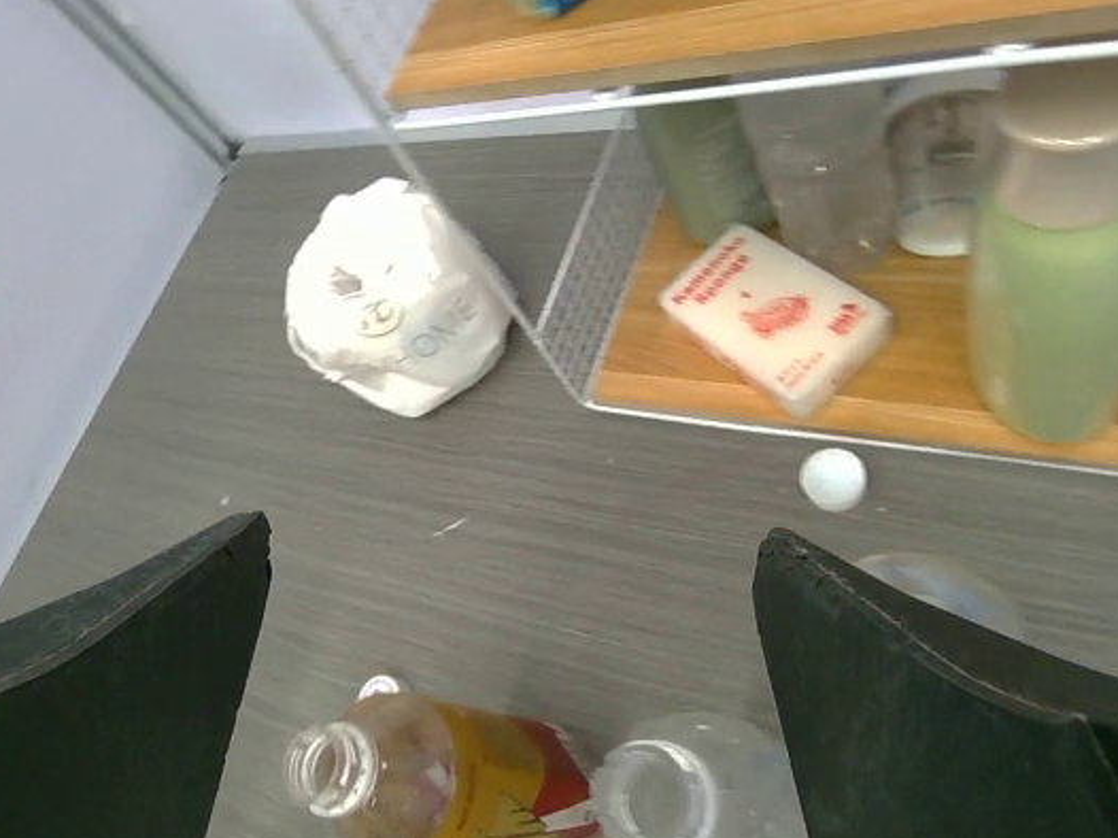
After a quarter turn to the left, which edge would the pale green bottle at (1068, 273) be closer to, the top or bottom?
top
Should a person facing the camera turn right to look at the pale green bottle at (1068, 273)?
no
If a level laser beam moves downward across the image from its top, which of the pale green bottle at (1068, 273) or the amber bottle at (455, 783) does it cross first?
the pale green bottle
